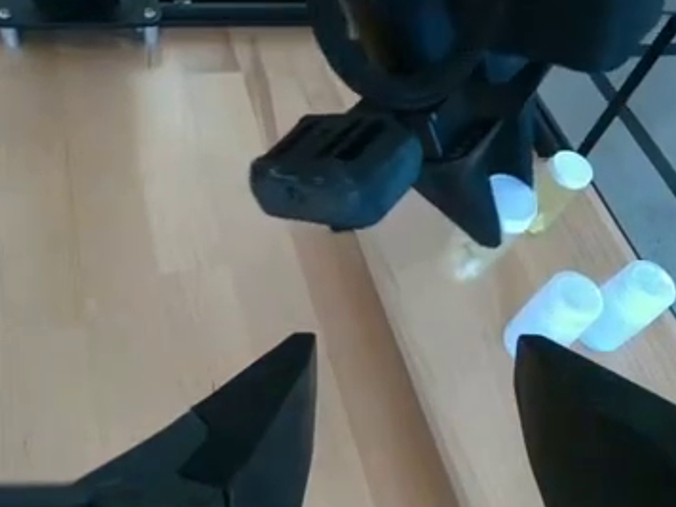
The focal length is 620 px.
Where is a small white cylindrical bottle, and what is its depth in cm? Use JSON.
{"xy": [642, 289], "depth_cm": 34.9}
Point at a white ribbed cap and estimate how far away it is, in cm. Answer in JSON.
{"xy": [515, 198], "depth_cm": 28.7}
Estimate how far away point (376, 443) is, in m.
0.37
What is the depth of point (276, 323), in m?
0.40
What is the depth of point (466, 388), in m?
0.36
